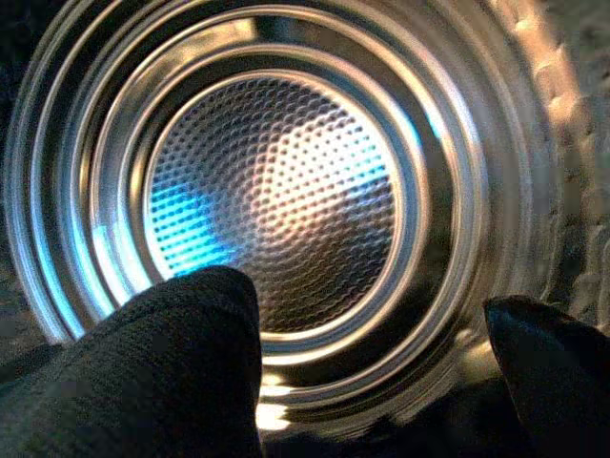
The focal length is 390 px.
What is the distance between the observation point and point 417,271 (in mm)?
386

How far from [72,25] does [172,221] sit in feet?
0.720

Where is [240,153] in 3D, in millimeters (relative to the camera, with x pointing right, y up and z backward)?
(-72, 80, -427)

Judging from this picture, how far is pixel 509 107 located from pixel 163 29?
1.109 feet

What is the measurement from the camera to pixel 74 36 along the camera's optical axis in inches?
15.07

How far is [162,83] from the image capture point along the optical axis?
16.58 inches

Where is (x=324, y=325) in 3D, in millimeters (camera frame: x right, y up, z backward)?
(21, -110, -424)

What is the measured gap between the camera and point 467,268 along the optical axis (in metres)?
0.360

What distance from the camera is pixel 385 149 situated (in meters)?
0.422

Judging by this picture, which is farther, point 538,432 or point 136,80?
point 136,80

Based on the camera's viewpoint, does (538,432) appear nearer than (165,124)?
Yes

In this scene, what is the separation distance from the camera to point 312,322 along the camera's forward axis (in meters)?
0.428

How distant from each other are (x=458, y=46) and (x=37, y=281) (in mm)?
490

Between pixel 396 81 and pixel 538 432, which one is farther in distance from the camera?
pixel 396 81

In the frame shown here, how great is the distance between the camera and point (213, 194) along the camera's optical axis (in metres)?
0.443

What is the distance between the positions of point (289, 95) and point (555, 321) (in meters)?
0.368

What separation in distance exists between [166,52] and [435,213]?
13.15 inches

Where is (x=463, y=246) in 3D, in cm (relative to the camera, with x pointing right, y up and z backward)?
(14.9, -2.0, -36.2)

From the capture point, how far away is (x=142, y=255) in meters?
0.465

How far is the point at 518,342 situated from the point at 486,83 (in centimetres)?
29.9

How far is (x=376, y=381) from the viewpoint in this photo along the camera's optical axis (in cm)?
37.7
